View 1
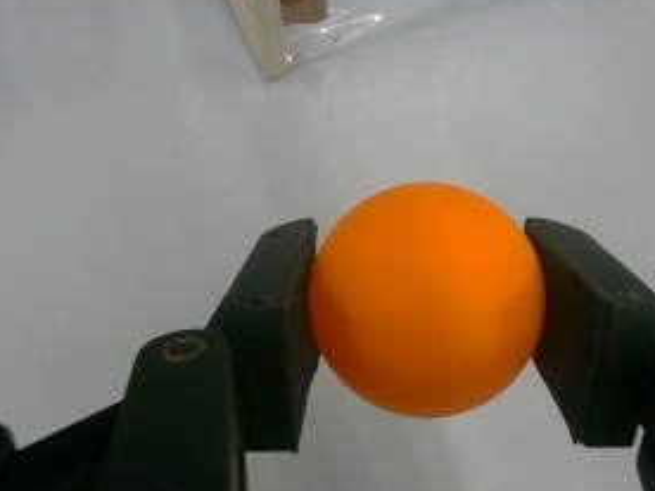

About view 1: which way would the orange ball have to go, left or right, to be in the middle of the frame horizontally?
Left
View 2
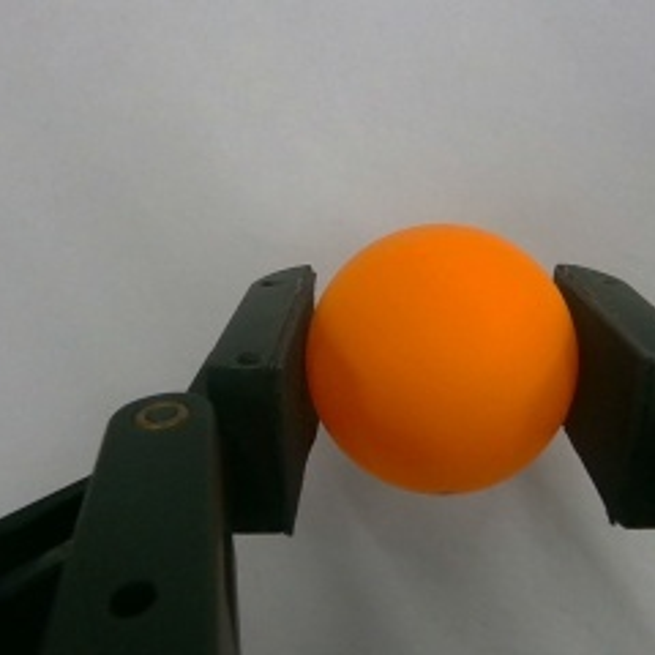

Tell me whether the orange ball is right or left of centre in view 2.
Right
